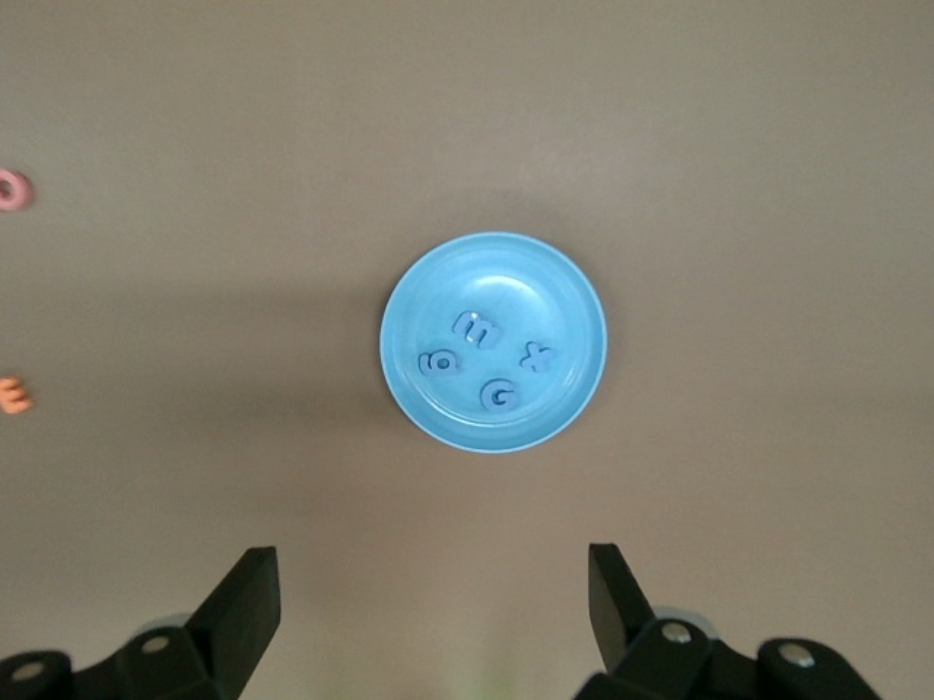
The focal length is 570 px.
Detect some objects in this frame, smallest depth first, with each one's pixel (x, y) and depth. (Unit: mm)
1. blue plastic letter: [469, 324], 510 mm
2. blue plastic letter: [537, 356], 512 mm
3. blue plate: [493, 341], 512 mm
4. blue plastic letter: [440, 362], 516 mm
5. blue plastic letter: [499, 395], 518 mm

